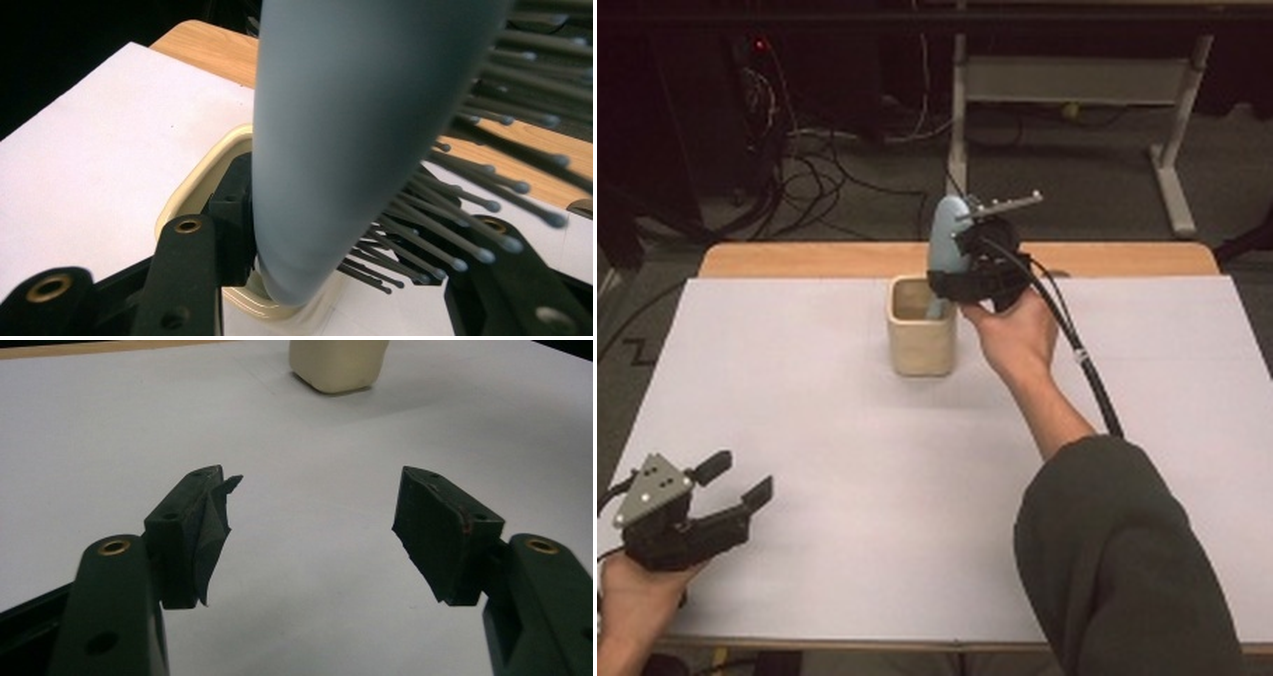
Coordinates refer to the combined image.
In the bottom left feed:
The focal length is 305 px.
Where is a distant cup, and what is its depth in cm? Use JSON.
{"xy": [339, 364], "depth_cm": 28.5}
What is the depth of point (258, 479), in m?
0.215
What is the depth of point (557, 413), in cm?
33.6
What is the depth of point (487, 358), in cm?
44.4
